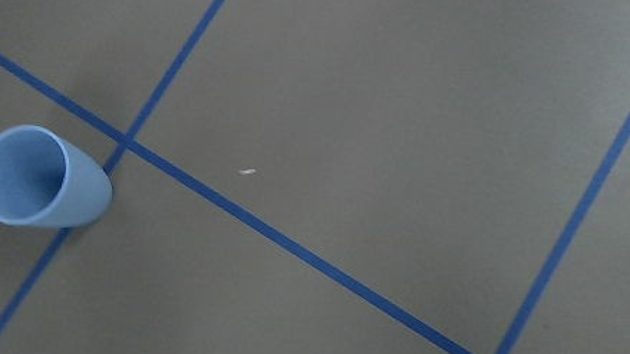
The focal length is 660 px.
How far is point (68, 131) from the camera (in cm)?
64.5
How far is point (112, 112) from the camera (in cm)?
64.5
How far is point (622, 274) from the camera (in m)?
0.558
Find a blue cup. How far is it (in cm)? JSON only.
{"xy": [35, 179], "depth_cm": 59.4}
